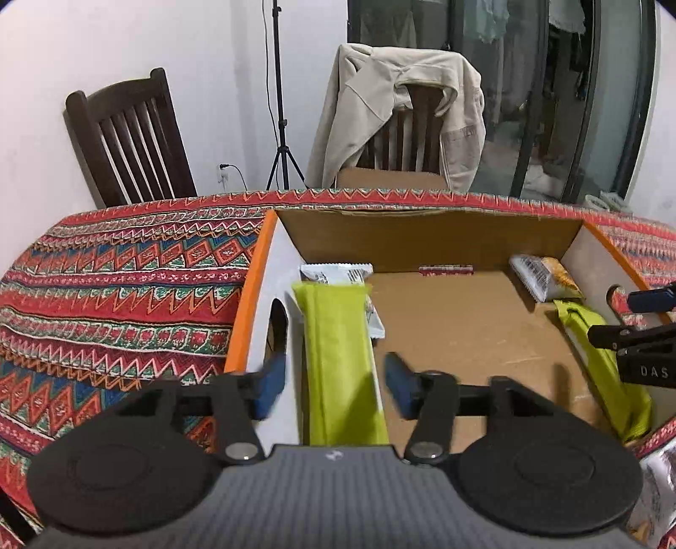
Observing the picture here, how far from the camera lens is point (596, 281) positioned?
0.23 metres

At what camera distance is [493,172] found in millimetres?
1883

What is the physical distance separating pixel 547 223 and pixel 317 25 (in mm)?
1504

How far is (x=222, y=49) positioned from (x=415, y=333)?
150.7cm

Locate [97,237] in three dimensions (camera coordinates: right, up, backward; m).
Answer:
(-0.343, 0.063, -0.360)

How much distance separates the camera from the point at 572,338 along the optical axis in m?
0.22

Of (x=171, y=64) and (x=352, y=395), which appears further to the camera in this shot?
(x=171, y=64)

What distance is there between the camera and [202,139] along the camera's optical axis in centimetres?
107.0

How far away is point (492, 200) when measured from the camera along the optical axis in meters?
0.41

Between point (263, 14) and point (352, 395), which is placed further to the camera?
point (263, 14)

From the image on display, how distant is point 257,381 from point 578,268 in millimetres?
329

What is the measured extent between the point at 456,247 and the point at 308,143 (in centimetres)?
144.9

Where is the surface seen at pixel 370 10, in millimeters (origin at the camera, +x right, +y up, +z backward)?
(208, 1589, -1333)

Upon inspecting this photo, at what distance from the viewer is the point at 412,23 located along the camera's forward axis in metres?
1.35

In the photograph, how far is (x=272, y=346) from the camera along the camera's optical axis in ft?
0.59

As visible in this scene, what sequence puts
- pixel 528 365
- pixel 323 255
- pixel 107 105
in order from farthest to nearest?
pixel 107 105 > pixel 323 255 > pixel 528 365

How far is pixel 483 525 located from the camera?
35 millimetres

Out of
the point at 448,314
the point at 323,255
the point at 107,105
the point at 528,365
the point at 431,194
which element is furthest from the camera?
the point at 107,105

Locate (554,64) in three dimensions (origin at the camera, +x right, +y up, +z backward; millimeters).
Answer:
(2380, 2354, -2170)

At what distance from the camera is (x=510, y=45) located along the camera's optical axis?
1.50 meters

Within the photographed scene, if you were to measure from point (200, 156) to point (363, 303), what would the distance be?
113.4cm

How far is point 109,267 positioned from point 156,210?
5.00 inches
